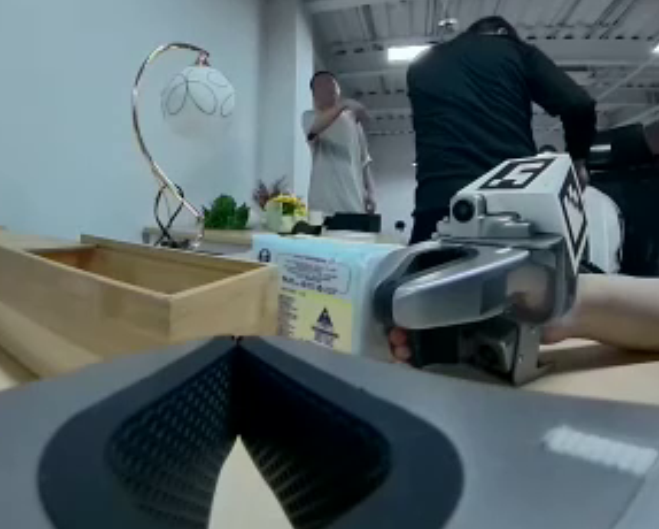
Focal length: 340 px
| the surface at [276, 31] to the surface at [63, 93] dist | 206.1 cm. |
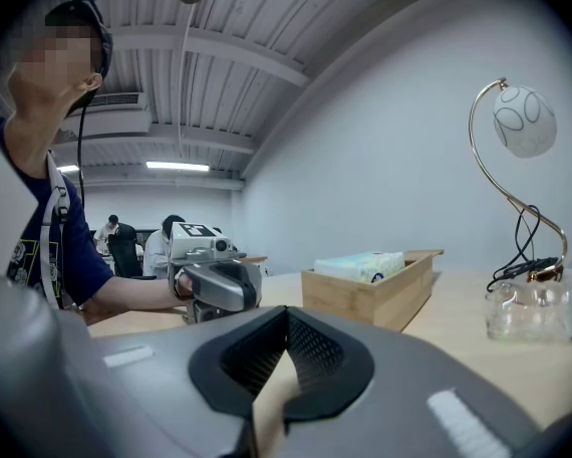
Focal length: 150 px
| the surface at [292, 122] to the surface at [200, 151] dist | 231.8 cm. |
